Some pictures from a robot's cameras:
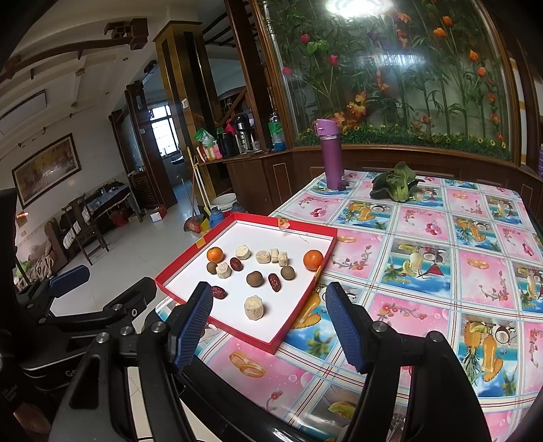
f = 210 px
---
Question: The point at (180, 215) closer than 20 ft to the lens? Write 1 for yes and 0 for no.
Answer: 1

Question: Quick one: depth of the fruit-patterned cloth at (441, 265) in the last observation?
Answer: 0.8 ft

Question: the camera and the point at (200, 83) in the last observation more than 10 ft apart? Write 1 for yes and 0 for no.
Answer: 0

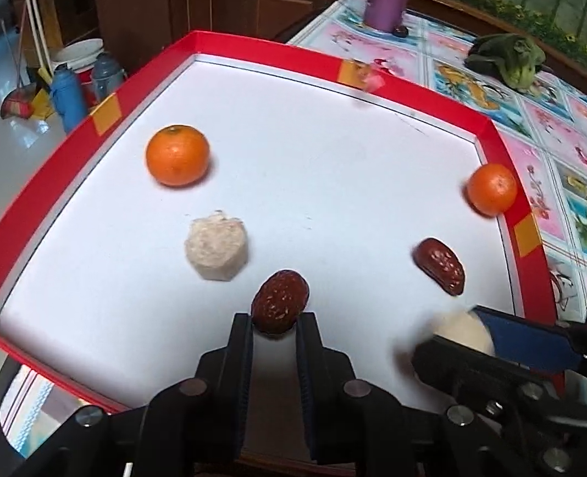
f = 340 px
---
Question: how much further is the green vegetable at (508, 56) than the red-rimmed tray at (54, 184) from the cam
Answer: 0.7 ft

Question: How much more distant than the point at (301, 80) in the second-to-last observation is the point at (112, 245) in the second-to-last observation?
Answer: 4.4 ft

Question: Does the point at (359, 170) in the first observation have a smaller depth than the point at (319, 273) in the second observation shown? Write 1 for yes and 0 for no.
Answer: 0

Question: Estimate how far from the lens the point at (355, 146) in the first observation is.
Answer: 3.9 ft

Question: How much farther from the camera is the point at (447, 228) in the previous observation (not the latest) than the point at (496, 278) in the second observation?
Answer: 0.5 ft

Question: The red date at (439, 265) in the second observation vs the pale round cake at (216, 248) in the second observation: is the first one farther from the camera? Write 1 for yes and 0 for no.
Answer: 1

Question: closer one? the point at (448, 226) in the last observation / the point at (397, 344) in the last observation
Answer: the point at (397, 344) in the last observation

